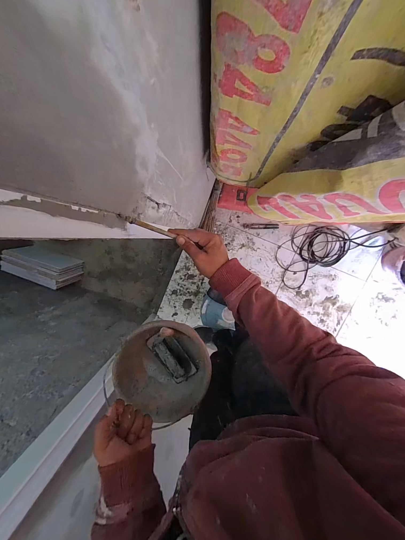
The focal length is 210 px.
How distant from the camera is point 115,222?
0.309m

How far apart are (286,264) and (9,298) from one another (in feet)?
5.416

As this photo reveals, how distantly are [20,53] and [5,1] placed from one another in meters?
0.019

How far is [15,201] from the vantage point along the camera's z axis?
0.514ft

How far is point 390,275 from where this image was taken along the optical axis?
4.277 ft

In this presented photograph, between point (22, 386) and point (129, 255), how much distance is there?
101.5cm

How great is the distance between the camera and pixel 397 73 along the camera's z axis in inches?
10.51

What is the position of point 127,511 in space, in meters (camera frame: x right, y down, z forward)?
(-0.094, 0.305, 0.262)

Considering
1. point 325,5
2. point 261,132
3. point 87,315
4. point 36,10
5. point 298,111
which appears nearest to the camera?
point 36,10

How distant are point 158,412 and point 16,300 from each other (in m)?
1.134

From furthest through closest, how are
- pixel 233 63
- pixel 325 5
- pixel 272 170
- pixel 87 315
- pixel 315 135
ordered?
pixel 87 315
pixel 272 170
pixel 315 135
pixel 233 63
pixel 325 5

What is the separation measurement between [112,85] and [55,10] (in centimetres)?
7.0

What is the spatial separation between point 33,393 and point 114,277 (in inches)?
39.24

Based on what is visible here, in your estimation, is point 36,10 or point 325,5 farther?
point 325,5

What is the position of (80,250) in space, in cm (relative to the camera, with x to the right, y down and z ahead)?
(-92.1, -14.9, 157.3)

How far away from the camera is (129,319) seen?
142.2cm

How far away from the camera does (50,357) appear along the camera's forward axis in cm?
87.5

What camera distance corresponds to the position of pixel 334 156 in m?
0.389

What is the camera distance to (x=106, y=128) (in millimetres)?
211

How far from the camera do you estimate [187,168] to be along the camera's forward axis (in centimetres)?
55.5

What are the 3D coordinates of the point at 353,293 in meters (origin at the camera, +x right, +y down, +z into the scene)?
(0.985, 0.154, 1.356)

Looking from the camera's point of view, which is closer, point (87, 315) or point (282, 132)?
point (282, 132)

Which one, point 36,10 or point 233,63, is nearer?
point 36,10
